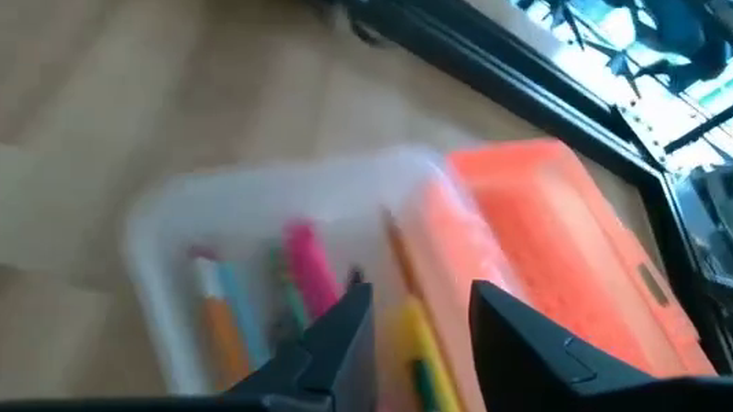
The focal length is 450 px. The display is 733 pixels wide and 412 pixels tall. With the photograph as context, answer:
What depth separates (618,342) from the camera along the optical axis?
0.255 m

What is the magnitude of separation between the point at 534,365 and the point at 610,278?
25.1cm

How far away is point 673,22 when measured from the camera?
8.172 feet

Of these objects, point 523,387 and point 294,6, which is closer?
point 523,387

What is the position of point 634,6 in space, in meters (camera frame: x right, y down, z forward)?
(1.552, -1.155, 2.551)

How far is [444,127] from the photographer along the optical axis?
28.8 centimetres

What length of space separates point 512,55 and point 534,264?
193mm

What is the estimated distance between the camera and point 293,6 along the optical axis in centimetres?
26.9

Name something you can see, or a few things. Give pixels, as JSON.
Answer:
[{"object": "clear supply box", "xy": [170, 256]}]

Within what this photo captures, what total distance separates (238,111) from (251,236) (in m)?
0.065

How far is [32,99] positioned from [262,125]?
0.086 m

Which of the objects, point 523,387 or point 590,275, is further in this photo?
point 590,275

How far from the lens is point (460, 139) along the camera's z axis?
0.291m

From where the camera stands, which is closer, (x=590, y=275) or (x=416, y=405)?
(x=416, y=405)

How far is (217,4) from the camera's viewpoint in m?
0.237

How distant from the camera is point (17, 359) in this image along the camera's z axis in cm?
12.2

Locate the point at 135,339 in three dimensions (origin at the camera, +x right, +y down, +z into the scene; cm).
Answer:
(-7.2, 4.2, 13.8)

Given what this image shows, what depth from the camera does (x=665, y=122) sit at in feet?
9.057
